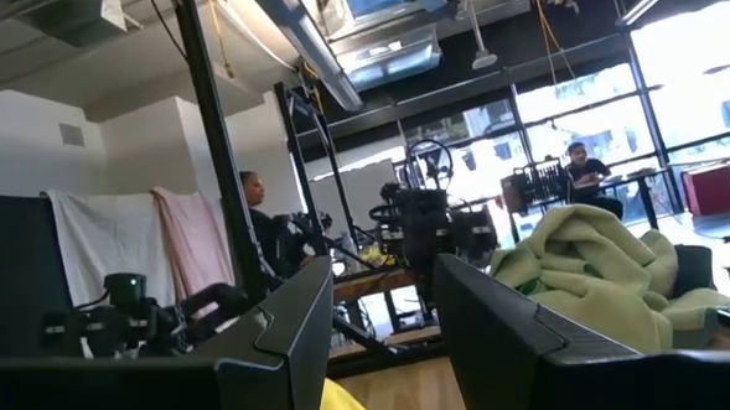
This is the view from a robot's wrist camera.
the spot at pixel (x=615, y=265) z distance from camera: 0.5 m
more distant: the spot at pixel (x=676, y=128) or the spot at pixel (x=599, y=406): the spot at pixel (x=676, y=128)
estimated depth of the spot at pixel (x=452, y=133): 5.0 m
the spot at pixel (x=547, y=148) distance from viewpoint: 4.7 m
